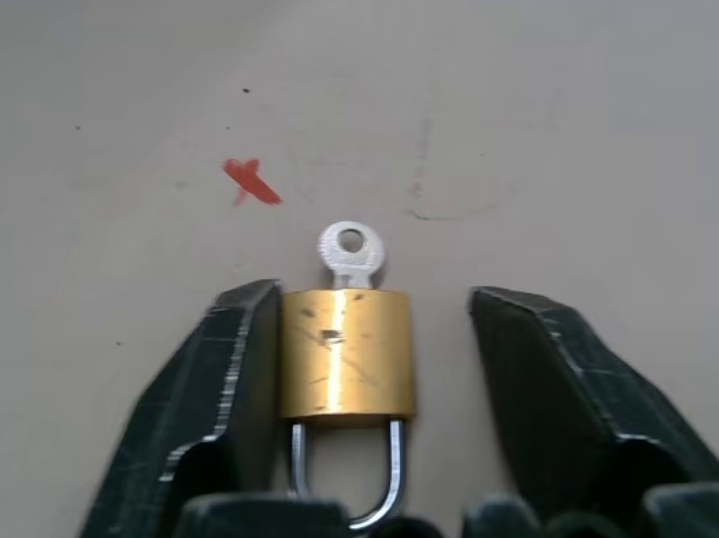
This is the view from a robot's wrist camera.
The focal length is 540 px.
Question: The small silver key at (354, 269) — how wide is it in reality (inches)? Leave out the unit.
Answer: 0.5

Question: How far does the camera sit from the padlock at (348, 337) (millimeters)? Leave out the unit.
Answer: 93

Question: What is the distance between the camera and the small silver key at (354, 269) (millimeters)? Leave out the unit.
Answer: 104

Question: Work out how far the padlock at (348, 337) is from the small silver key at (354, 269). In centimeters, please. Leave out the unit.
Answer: 1.6

